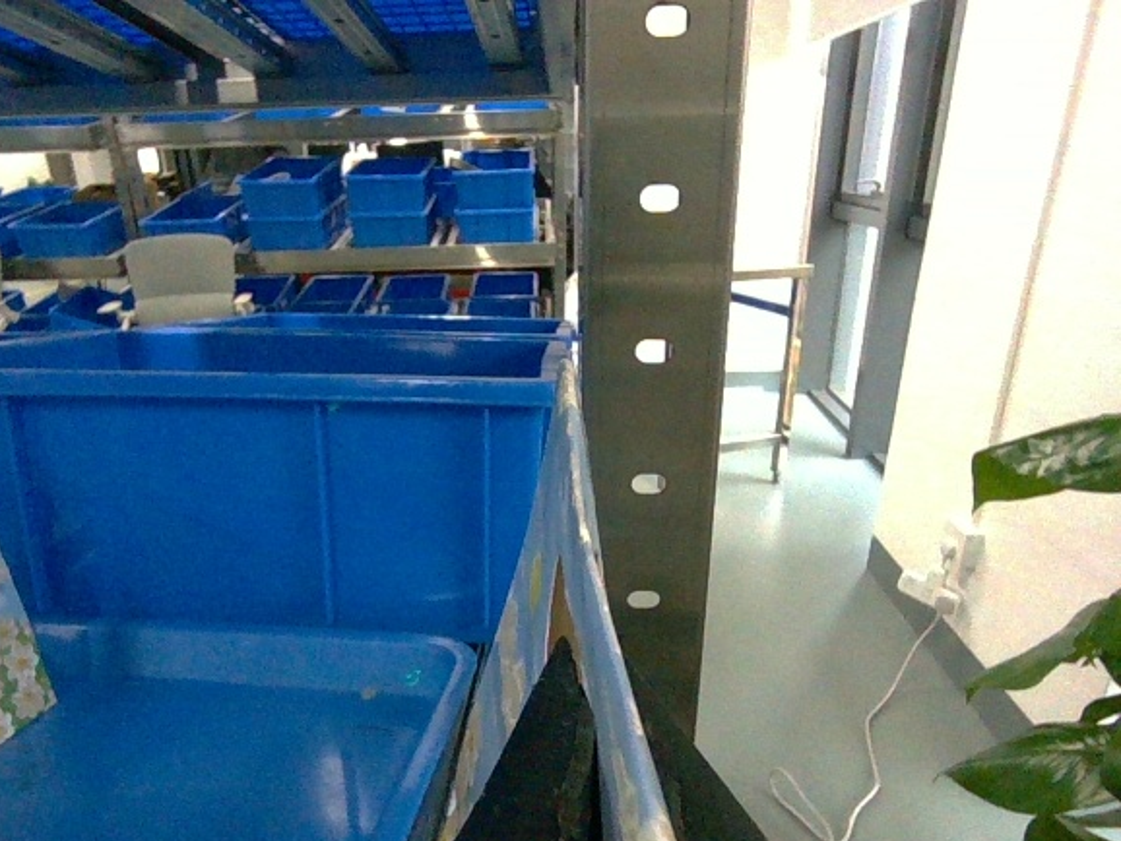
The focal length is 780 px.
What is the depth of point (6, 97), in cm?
98.1
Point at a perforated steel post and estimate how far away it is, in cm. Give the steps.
Location: (656, 293)
Opposite edges: (580, 367), (724, 367)
Size in pixels = 724 - 580 = 144 px
Physical size ≈ 4.8 cm
Depth = focal length * physical size / size in pixels = 780 * 4.8 / 144 = 26.0 cm
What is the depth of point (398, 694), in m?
0.457
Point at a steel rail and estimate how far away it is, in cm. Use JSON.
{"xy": [660, 388], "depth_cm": 26.4}
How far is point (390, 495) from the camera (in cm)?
46.5
